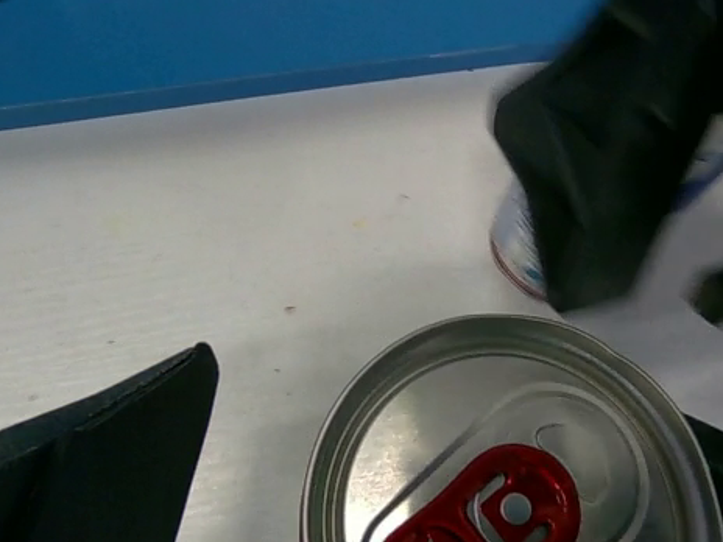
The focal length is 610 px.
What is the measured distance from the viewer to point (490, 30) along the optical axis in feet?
0.90

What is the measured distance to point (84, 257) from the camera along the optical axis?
0.23 m

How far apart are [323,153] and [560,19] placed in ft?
0.43

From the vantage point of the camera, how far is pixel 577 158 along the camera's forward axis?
0.456 ft

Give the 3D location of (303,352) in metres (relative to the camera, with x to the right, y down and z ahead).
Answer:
(-0.020, 0.029, 0.218)

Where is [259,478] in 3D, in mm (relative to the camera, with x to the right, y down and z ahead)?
(-33, 68, 200)

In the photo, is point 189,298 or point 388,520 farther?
point 189,298

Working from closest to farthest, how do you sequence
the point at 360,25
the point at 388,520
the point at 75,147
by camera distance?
1. the point at 388,520
2. the point at 75,147
3. the point at 360,25

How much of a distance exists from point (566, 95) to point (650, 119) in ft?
0.09

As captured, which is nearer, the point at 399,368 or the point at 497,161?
the point at 399,368

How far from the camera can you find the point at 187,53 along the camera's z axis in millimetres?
258

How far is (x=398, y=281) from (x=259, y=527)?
0.10 m

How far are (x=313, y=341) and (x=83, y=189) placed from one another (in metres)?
0.11

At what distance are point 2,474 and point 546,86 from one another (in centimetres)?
13.2

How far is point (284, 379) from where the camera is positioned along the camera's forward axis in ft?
0.70

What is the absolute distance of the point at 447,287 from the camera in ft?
0.76

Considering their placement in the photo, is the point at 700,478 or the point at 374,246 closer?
the point at 700,478

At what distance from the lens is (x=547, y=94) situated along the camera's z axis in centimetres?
14.6

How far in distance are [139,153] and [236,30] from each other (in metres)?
0.07

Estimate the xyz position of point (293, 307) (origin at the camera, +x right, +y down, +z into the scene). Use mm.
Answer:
(-24, 13, 225)

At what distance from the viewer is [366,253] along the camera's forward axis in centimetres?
23.5

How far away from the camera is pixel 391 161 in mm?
253

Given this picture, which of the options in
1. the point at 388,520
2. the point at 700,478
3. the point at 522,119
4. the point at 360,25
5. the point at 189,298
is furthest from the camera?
the point at 360,25
